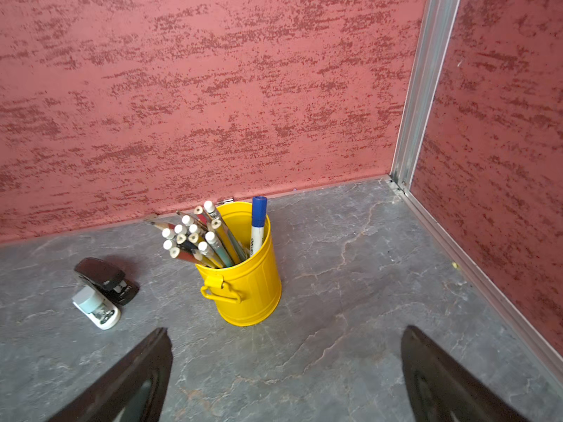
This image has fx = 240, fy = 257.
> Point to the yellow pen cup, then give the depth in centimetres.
(241, 285), 25cm
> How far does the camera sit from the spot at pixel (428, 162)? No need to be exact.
46cm
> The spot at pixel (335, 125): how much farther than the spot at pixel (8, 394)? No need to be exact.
18cm
